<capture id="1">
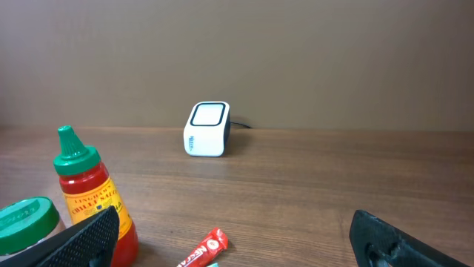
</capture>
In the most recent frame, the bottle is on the left.
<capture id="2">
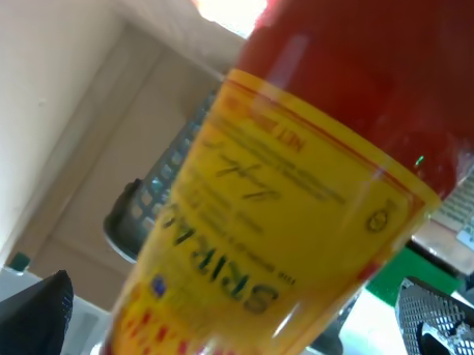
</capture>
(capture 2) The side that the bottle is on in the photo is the right.
